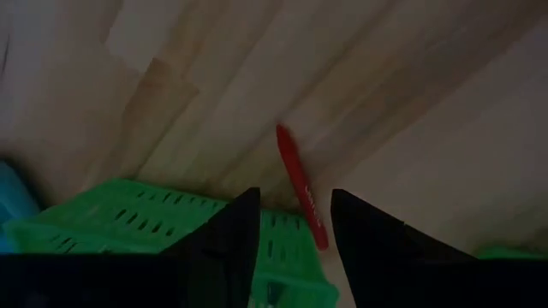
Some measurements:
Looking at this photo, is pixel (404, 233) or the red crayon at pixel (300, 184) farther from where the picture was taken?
red crayon at pixel (300, 184)
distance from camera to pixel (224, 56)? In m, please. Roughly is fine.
0.13
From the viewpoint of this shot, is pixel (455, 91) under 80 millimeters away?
No.
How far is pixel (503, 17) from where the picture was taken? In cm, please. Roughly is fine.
11
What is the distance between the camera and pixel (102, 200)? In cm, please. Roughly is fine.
15
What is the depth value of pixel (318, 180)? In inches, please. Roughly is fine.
6
